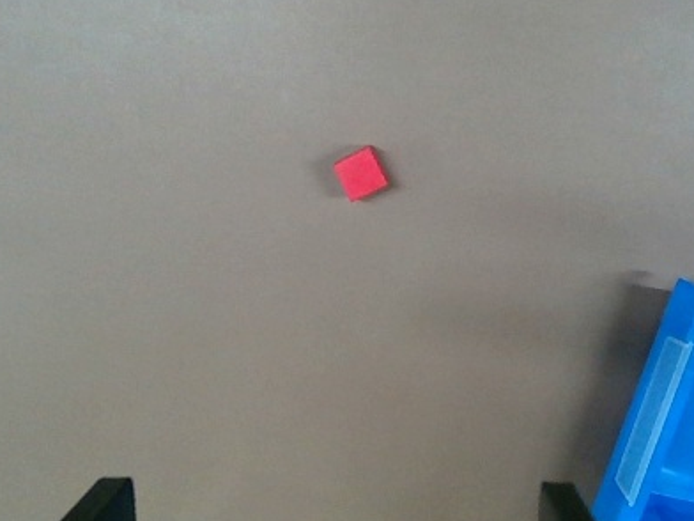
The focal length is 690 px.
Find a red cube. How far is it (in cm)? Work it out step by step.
Position in the image: (362, 172)
Edges: (350, 152), (372, 195)
Apparent span = √((372 − 350)² + (195 − 152)²) = 48 px
Physical span ≈ 4.0 cm
Depth = focal length × physical span / apparent span = 690 × 4.0 / 48 = 57.5 cm
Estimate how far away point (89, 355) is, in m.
0.659
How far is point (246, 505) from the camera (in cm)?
69.0
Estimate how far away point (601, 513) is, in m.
0.640
